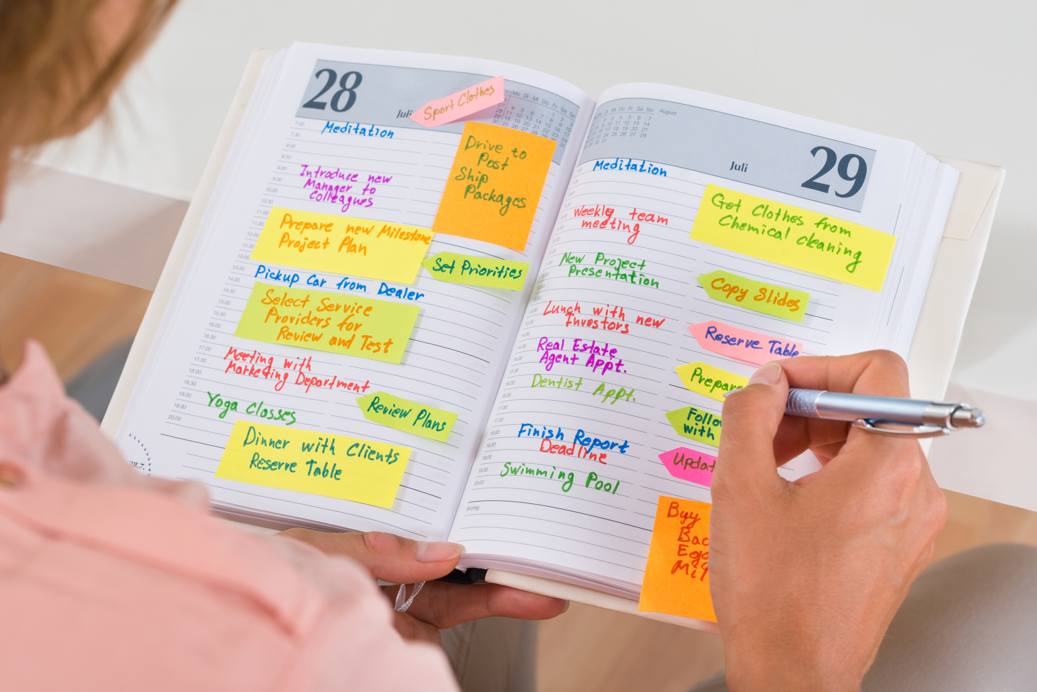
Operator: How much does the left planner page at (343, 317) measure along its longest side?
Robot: 8.1 inches
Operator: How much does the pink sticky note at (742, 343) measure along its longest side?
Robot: 1.7 inches
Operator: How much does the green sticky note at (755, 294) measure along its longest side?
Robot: 1.7 inches
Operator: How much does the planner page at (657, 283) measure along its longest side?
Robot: 8.9 inches
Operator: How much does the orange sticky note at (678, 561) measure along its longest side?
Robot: 1.7 inches
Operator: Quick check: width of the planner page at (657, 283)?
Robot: 5.5 inches
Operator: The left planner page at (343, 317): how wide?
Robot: 5.4 inches
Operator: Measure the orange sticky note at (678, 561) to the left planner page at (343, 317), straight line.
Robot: 6.5 inches
